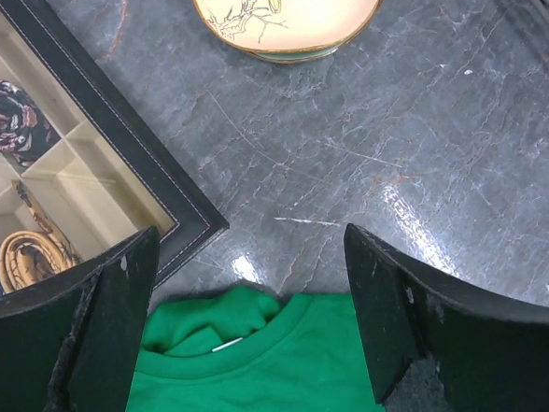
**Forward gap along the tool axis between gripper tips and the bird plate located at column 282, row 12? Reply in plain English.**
30.0 centimetres.

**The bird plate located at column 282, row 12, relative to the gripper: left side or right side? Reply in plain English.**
I'm going with right.

